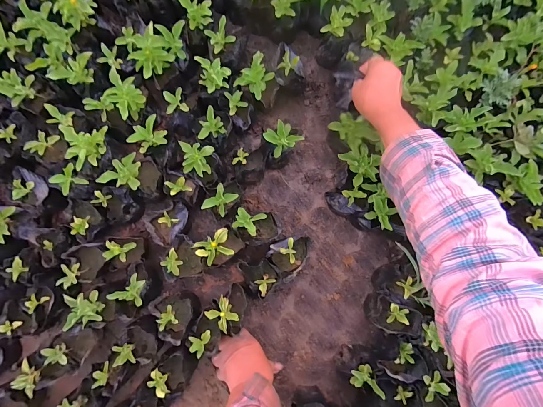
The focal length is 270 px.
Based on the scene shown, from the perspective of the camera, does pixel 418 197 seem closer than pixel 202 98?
Yes

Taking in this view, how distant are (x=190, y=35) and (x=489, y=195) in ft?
1.854

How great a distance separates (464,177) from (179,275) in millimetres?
449

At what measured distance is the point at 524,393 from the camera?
6.61 inches

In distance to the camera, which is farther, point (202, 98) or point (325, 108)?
point (325, 108)

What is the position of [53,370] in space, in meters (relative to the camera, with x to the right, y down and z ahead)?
(-0.388, 0.298, 0.484)

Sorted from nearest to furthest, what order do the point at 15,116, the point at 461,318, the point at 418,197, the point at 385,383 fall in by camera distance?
the point at 461,318 → the point at 418,197 → the point at 385,383 → the point at 15,116

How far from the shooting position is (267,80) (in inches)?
20.12

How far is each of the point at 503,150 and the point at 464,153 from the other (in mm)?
81

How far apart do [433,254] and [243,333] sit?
1.160ft

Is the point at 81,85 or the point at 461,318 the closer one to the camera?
the point at 461,318

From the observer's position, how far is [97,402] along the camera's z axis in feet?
1.458

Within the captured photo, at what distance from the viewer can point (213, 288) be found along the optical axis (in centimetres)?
53.2

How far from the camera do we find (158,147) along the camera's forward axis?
0.512 meters

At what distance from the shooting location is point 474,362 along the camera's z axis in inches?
7.97

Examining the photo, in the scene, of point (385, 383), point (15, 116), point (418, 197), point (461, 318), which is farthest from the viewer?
point (15, 116)

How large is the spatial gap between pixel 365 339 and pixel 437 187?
35.0cm

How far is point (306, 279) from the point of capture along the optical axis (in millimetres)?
536

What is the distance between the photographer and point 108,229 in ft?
1.693

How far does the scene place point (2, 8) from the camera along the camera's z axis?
53.5 cm

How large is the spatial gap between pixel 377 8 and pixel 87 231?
66.9 centimetres

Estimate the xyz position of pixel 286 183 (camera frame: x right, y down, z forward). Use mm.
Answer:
(31, -42, 558)

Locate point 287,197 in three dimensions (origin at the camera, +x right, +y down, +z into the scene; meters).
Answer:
(0.032, -0.012, 0.555)
